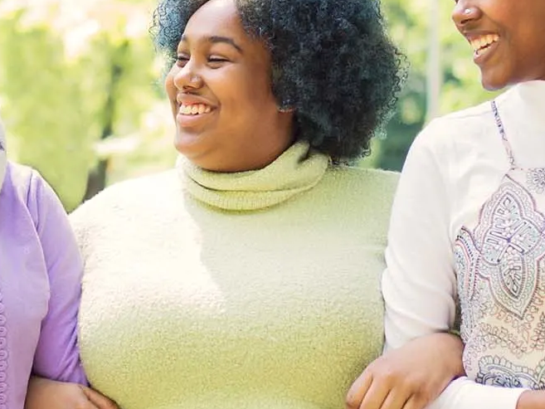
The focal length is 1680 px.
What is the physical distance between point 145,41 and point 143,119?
7.75m

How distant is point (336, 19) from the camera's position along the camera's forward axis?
3.38 meters

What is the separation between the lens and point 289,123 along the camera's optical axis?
3.38m

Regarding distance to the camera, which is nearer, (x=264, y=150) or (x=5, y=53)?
(x=264, y=150)

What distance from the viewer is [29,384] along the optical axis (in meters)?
3.20

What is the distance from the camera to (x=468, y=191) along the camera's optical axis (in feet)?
9.34

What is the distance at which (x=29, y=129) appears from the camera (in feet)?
76.6

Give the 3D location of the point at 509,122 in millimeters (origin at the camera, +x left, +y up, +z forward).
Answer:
(-398, 138, 2868)

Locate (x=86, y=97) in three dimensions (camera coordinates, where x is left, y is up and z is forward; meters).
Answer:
(2.68, 1.54, 24.16)

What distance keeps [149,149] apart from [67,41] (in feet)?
9.27

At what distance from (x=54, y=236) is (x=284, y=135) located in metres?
0.50

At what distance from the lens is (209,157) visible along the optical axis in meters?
3.28

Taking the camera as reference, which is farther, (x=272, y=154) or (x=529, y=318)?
(x=272, y=154)

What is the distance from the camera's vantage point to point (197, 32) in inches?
130

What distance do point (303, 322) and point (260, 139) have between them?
16.2 inches

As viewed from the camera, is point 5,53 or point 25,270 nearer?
point 25,270

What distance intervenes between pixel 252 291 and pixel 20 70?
20.3 m

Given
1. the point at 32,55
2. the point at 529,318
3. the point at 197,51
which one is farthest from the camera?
the point at 32,55

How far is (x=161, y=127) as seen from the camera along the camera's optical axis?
12.6 m

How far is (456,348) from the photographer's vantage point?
2.87 meters

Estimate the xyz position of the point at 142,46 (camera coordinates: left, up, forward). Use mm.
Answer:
(1798, 2173, 23121)

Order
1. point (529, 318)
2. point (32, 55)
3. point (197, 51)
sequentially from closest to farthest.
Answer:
point (529, 318), point (197, 51), point (32, 55)

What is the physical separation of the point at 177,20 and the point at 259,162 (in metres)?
0.35
